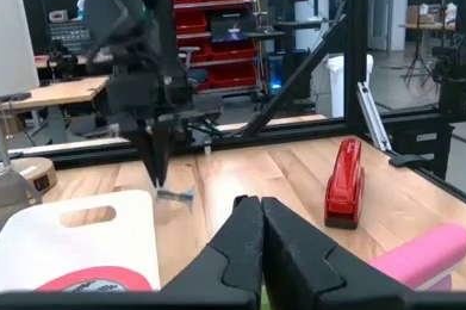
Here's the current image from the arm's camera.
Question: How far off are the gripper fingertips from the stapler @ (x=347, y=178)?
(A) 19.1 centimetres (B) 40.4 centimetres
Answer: (B) 40.4 centimetres

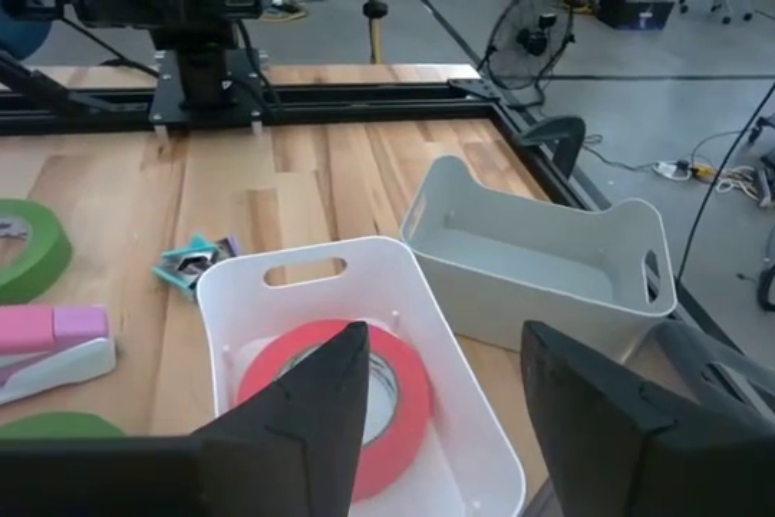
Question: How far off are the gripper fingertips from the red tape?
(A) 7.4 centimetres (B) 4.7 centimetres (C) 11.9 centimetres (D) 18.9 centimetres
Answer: (D) 18.9 centimetres

